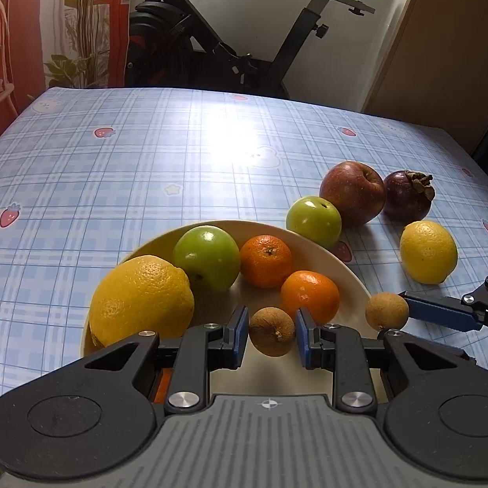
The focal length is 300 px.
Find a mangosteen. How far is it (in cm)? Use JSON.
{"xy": [408, 197], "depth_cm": 26.2}
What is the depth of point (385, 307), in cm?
15.6
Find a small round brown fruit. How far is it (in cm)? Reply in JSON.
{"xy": [273, 331], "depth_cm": 13.6}
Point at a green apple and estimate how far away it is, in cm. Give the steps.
Pixel: (207, 258)
Opposite edges: (188, 231), (230, 287)
Size in pixels = sqrt((230 - 188)^2 + (287 - 231)^2) = 70 px
Actual size: about 4.2 cm
Depth = focal length * actual size / size in pixels = 300 * 4.2 / 70 = 18.0 cm
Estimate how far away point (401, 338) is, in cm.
8.8
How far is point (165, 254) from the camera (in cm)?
18.3
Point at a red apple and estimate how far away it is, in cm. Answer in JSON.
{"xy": [352, 193], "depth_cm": 22.9}
